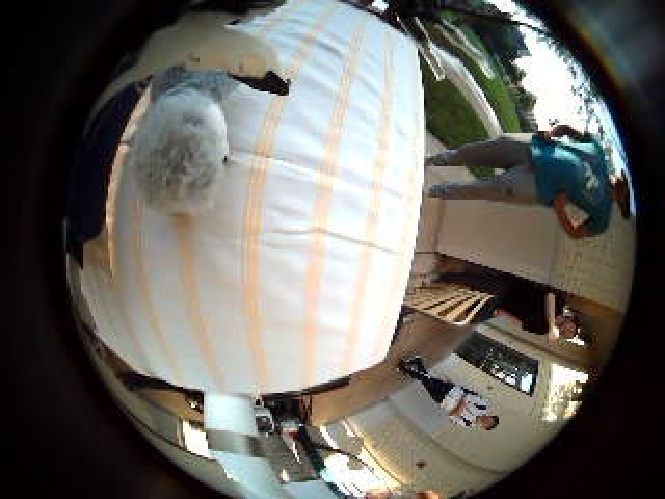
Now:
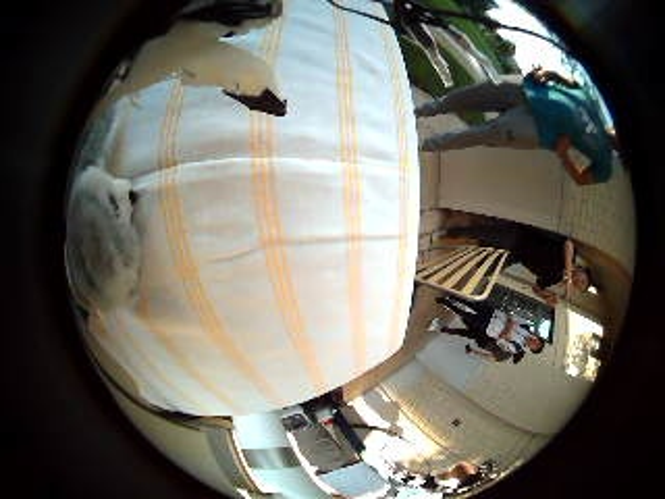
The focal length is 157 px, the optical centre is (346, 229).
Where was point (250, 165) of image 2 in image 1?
[318, 178]
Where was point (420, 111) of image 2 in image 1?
[433, 159]
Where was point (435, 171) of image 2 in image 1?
[437, 217]
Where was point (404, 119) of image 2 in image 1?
[415, 170]
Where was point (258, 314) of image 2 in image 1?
[288, 283]
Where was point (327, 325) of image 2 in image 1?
[332, 309]
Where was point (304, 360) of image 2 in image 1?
[304, 340]
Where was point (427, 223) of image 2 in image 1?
[422, 265]
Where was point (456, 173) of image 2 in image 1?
[456, 222]
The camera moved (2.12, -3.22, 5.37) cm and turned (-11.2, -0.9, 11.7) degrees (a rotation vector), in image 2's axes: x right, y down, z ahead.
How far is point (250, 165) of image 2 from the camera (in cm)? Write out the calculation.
In image 1: (318, 178)
Lens distortion: too large to triangulate
Estimated depth ≈ 8.3 cm
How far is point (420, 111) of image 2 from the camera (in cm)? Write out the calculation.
In image 1: (433, 159)
Lens distortion: too large to triangulate
Estimated depth ≈ 91.6 cm
